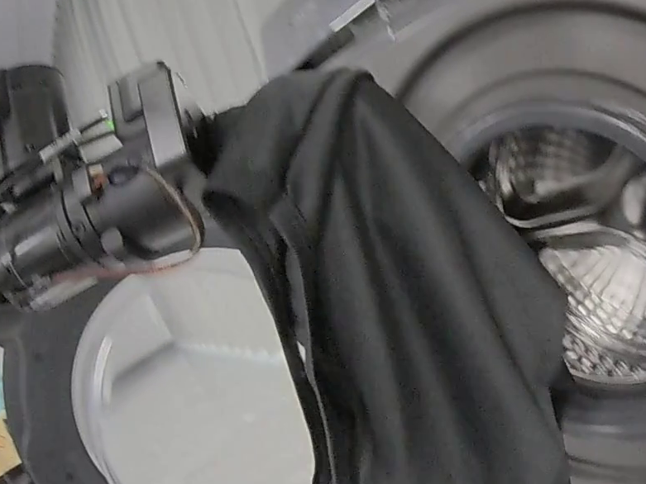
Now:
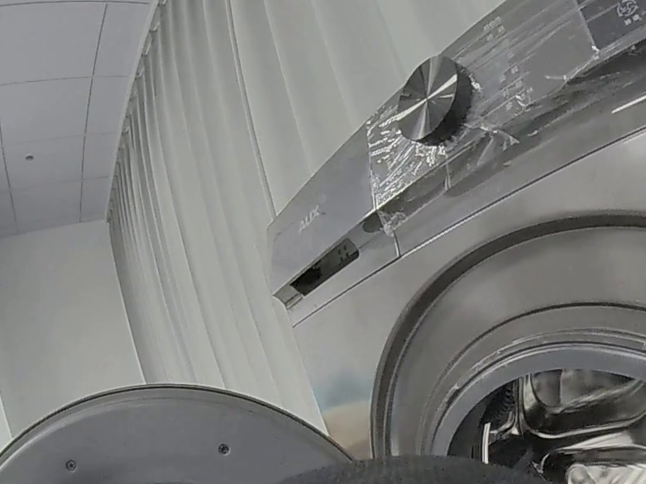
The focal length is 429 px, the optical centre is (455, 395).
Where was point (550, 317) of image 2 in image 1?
[520, 84]
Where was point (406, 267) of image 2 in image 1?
[398, 45]
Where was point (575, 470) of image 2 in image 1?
[545, 254]
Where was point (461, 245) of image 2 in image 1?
[448, 26]
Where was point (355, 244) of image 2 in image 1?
[351, 32]
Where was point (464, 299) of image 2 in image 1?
[450, 71]
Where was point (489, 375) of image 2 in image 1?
[470, 136]
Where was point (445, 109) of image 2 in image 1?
out of view
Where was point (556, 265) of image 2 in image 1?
[526, 41]
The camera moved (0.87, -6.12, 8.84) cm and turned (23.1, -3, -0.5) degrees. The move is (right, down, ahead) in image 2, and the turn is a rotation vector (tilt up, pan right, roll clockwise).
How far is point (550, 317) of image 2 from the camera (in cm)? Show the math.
Same point in image 1: (520, 84)
Lens distortion: too large to triangulate
Estimated depth ≈ 27.1 cm
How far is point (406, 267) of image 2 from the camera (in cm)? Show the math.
Same point in image 1: (398, 45)
Lens distortion: too large to triangulate
Estimated depth ≈ 32.7 cm
